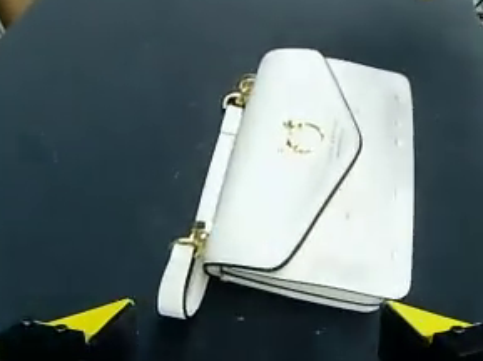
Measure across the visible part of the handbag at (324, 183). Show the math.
True size ~ 16.2 cm
Endpoints: (206, 183), (413, 183)
Size in the image = 413 - 206 = 207 px
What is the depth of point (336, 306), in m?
0.251
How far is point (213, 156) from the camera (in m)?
0.301
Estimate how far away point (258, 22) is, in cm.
38.5
